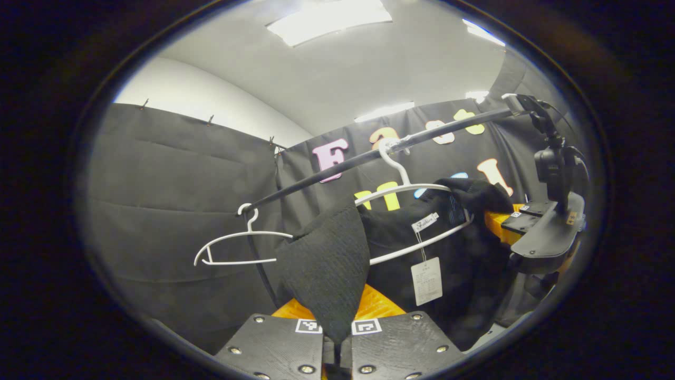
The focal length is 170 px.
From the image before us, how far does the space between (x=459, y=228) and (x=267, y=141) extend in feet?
5.343

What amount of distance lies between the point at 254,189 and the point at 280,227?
0.353 m

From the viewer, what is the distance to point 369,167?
111.0cm

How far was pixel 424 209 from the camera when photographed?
26.3 centimetres

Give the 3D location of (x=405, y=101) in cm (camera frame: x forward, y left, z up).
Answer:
(219.8, -108.4, 165.0)

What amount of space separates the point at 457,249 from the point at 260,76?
9.051 feet

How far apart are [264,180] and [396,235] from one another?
3.910 ft

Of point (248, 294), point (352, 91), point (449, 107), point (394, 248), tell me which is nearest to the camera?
point (394, 248)

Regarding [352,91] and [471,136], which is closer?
[471,136]

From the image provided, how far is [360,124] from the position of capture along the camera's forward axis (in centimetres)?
125.8

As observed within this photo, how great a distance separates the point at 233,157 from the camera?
1.039m

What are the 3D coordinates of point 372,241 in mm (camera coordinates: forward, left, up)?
(235, -50, -83)

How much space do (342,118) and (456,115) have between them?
2168 mm

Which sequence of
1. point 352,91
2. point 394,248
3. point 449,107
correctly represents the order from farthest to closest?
point 352,91 > point 449,107 > point 394,248

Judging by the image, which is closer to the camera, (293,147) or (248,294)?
(248,294)

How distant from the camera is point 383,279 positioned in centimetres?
23.5

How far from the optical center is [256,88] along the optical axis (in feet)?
6.060

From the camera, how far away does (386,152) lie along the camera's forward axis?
0.878 ft

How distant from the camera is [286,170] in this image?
136.0 cm

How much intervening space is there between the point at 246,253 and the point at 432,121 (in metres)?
1.554

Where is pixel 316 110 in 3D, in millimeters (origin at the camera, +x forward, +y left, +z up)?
(2473, 359, 1522)

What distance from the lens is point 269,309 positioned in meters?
0.725

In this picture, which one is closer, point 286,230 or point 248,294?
point 248,294
